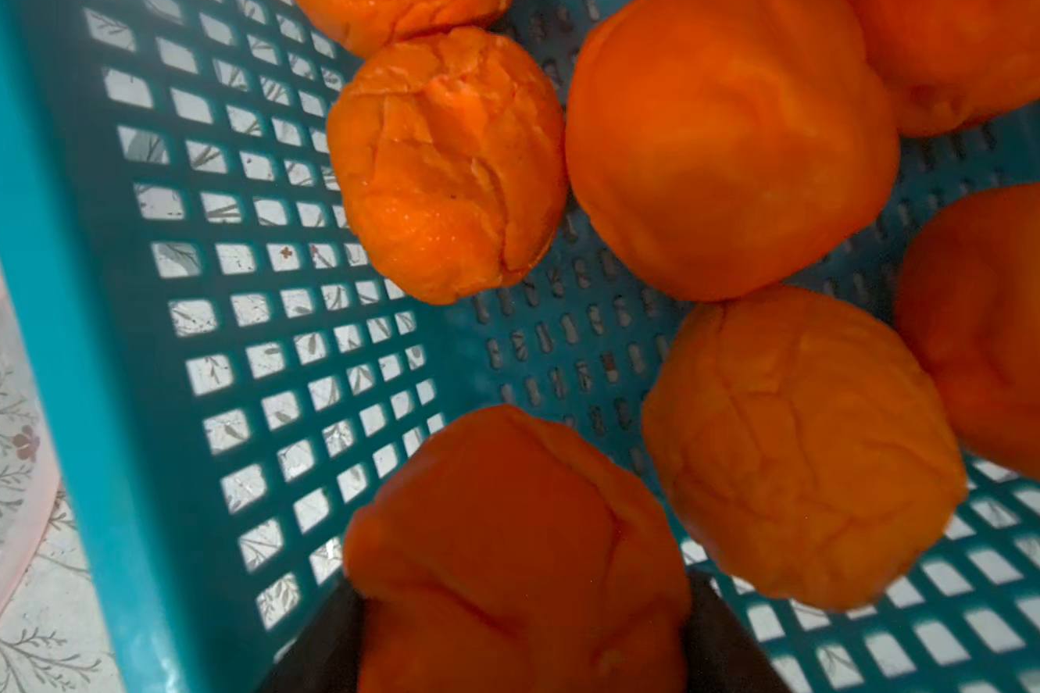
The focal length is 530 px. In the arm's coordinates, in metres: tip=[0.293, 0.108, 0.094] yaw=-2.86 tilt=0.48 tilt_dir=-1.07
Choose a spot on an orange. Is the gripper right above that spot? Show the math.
Orange: at (519, 661)
Going straight down, the gripper lands at: (534, 610)
Offset right in the image: about 0.001 m
Offset up in the image: about 0.007 m, ignoring height (the point only appears below the landing spot because of the viewpoint)
Image right, in the arm's axes = (cos(yaw), sin(yaw)) = (cos(-2.86), sin(-2.86)) = (-0.961, -0.278)
Image up, in the arm's axes = (-sin(yaw), cos(yaw)) = (0.278, -0.961)
Move = offset right * image right + offset up * image up = 0.001 * (-0.961, -0.278) + 0.007 * (0.278, -0.961) = (0.001, -0.007) m
New position = tip + move = (0.293, 0.108) + (0.001, -0.007) = (0.294, 0.101) m
Length of the move = sqrt(0.001^2 + (-0.007)^2) = 0.007 m
Lined up (within 0.02 m)? 0.007 < 0.02, so yes
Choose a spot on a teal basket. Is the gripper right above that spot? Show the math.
Teal basket: at (31, 191)
Going straight down, the gripper lands at: (534, 610)
Offset right in the image: about -0.077 m
Offset up in the image: about 0.067 m
Image right, in the arm's axes = (cos(yaw), sin(yaw)) = (cos(-2.86), sin(-2.86)) = (-0.961, -0.278)
Image up, in the arm's axes = (-sin(yaw), cos(yaw)) = (0.278, -0.961)
Move = offset right * image right + offset up * image up = -0.077 * (-0.961, -0.278) + 0.067 * (0.278, -0.961) = (0.093, -0.043) m
New position = tip + move = (0.293, 0.108) + (0.093, -0.043) = (0.386, 0.065) m
Length of the move = sqrt(0.093^2 + (-0.043)^2) = 0.102 m
Lined up (within 0.02 m)? 0.102 >= 0.02, so no
